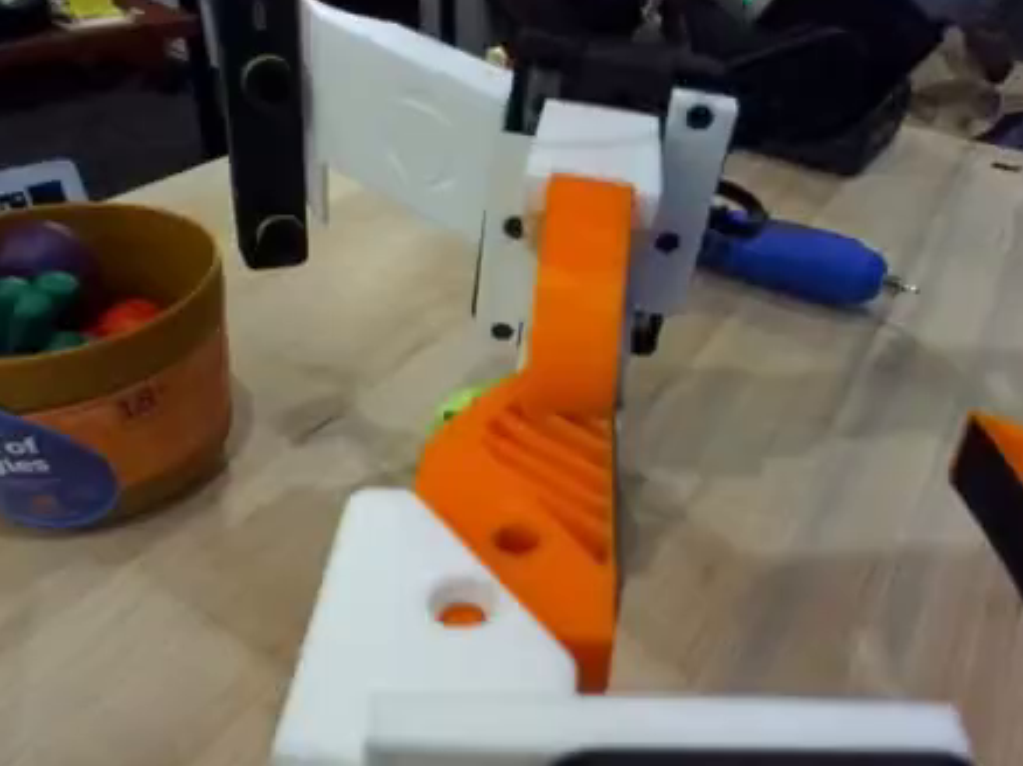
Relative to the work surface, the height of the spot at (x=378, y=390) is 0.000 meters.
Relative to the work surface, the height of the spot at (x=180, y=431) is 0.040 meters.
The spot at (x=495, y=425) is 0.177 meters above the work surface.
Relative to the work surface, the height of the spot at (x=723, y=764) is 0.196 meters.
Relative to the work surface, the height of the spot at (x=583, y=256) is 0.202 meters.
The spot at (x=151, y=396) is 0.066 meters above the work surface.
